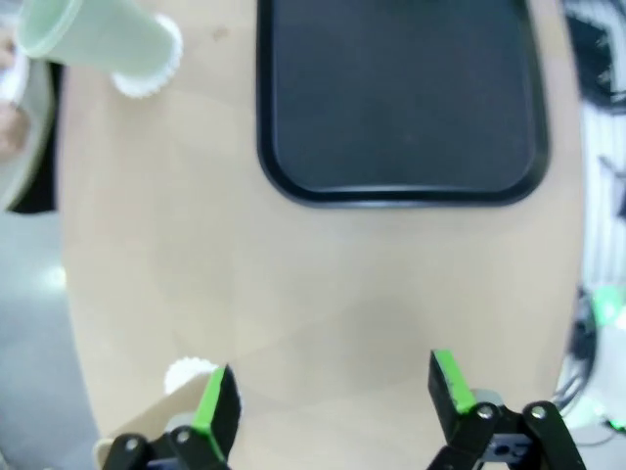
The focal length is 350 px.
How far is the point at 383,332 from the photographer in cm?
32.4

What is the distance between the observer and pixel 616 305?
37.8cm

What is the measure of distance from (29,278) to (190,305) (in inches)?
63.34

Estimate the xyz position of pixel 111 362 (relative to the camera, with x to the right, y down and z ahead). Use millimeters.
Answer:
(-262, 158, 396)

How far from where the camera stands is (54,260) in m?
1.35

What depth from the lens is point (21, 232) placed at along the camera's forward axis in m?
1.33

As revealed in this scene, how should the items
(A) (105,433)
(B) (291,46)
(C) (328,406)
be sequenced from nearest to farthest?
(B) (291,46) → (C) (328,406) → (A) (105,433)

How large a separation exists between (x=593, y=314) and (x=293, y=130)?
46.3cm

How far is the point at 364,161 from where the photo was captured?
30.5 centimetres

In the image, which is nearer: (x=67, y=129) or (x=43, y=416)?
(x=67, y=129)

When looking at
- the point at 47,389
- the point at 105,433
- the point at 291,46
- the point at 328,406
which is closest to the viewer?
the point at 291,46

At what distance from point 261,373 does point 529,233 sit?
299 millimetres

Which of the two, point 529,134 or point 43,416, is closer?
point 529,134

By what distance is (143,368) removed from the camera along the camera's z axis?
0.39 m

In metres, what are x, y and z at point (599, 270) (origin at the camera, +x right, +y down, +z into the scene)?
(0.414, 0.042, 0.394)

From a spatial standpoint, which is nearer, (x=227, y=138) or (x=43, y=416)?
(x=227, y=138)

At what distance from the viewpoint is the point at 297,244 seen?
328 millimetres

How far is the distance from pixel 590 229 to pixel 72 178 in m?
0.69

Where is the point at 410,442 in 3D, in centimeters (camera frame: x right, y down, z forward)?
(10.6, 21.6, 33.3)

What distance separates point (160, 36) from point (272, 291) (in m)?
0.28

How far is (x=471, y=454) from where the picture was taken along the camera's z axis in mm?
71

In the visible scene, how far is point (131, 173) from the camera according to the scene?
1.159ft

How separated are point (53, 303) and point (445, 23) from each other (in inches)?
71.31
